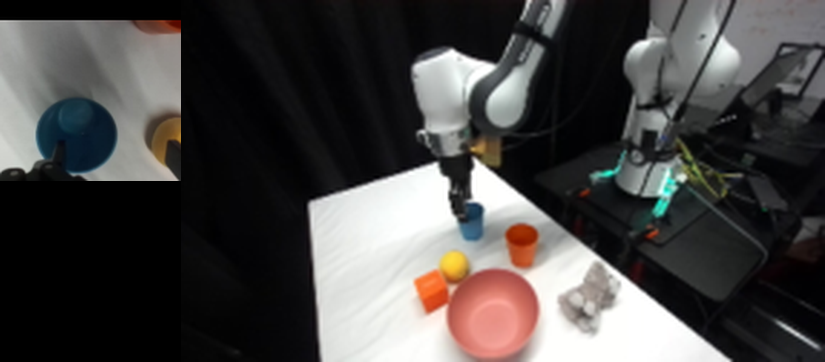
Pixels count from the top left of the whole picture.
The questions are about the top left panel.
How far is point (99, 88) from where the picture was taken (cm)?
25.7

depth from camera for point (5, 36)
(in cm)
24.5

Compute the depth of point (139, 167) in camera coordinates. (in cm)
27.3

